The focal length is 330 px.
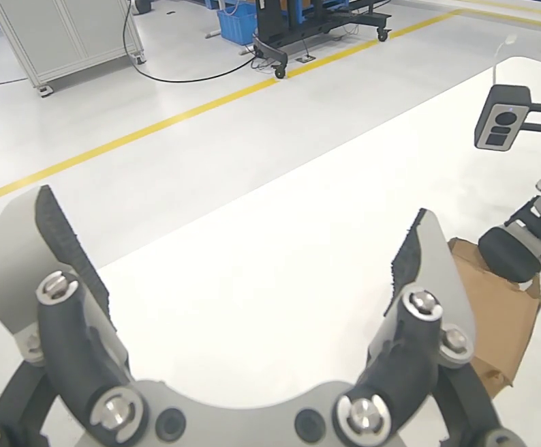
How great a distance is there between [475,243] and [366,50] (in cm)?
241.8

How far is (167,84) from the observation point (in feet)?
7.639

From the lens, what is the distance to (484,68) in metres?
1.987

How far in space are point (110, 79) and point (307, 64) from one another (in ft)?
5.381

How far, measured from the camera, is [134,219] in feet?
4.423

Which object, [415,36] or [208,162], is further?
[415,36]

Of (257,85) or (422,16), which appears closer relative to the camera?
(257,85)

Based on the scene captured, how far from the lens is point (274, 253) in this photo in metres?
0.405

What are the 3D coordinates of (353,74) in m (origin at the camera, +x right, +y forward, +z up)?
(0.552, 2.101, 0.980)

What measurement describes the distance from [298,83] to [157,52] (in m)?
1.682

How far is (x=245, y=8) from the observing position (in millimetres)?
2639

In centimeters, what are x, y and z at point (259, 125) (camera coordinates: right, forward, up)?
(-6.1, 177.5, 54.0)

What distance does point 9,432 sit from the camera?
0.215ft

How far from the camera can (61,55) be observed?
7.823 ft

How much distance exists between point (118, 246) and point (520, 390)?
1.262 metres

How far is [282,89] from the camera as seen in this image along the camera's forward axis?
204.8cm

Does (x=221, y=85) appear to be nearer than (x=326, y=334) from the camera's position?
No

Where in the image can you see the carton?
(499,319)
